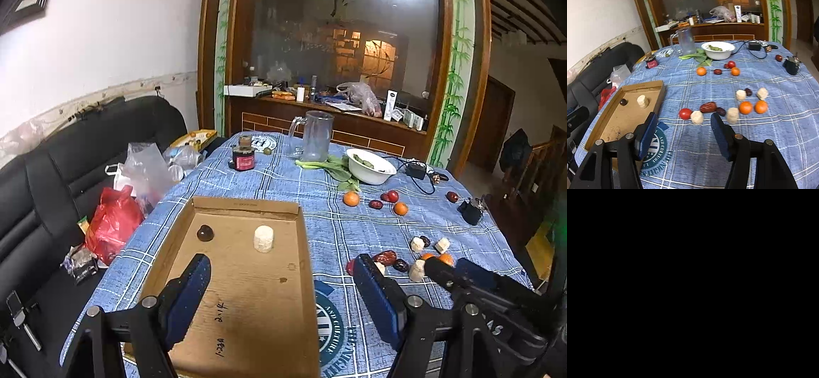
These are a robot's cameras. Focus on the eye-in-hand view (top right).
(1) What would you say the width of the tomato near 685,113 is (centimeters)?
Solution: 2.8 centimeters
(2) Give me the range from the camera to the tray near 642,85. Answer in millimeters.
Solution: 394 millimeters
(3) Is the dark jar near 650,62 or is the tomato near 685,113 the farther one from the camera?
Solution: the dark jar
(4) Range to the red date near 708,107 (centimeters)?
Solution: 26.0 centimeters
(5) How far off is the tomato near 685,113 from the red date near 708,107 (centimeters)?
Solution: 6.0 centimeters
